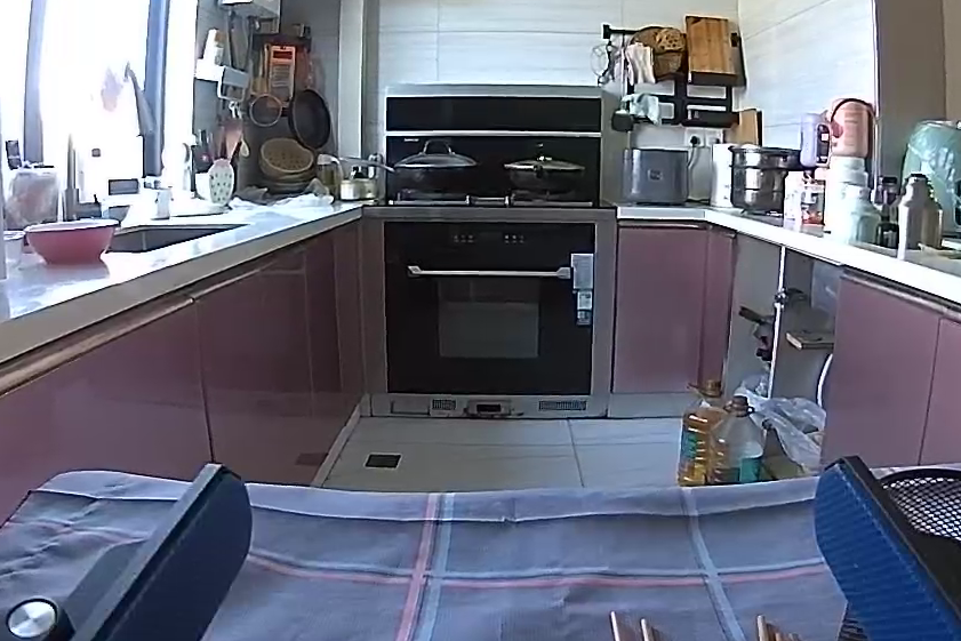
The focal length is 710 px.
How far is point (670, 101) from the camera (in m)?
2.937
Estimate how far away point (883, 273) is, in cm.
121.9
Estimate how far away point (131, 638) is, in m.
0.069
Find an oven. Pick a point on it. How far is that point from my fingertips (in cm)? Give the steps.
Where the fingertips would meet: at (530, 453), depth ≈ 13.1 cm
Oven: at (496, 306), depth ≈ 251.5 cm
Forward = object depth - fingertip depth = 251.5 - 13.1 = 238.4 cm
Right of the fingertips ≈ -12.4 cm
Down from the fingertips ≈ 9.9 cm
Total distance = √(forward² + right² + down²) = √(238.4² + (-12.4)² + 9.9²) = 238.9 cm
